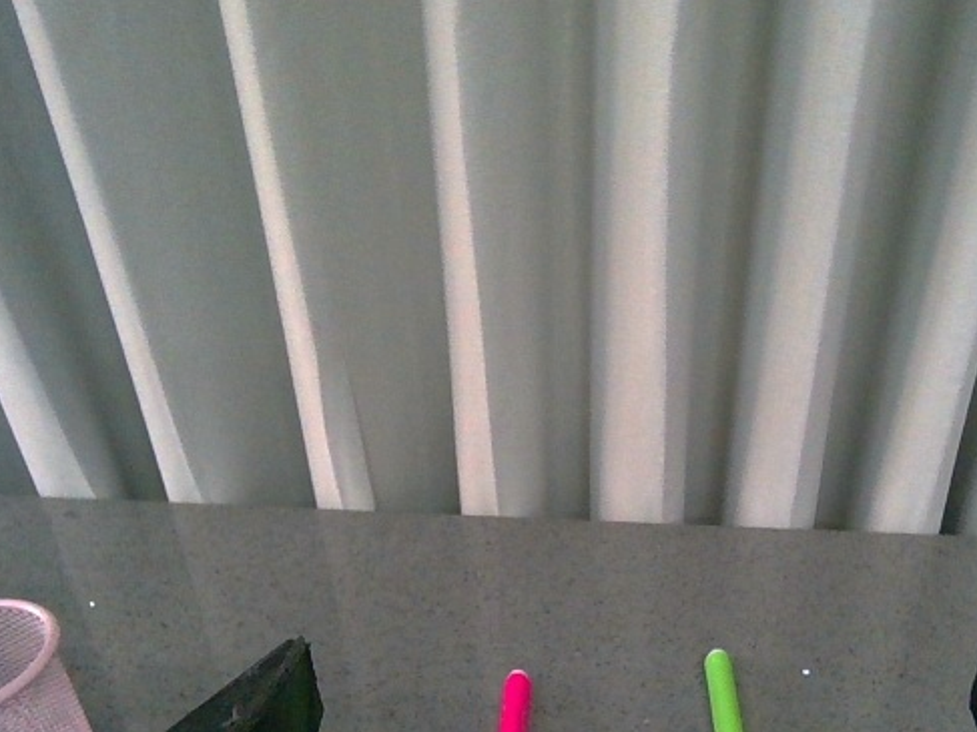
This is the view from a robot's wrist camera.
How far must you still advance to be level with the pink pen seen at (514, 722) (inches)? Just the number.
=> 9.2
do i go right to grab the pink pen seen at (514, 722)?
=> no
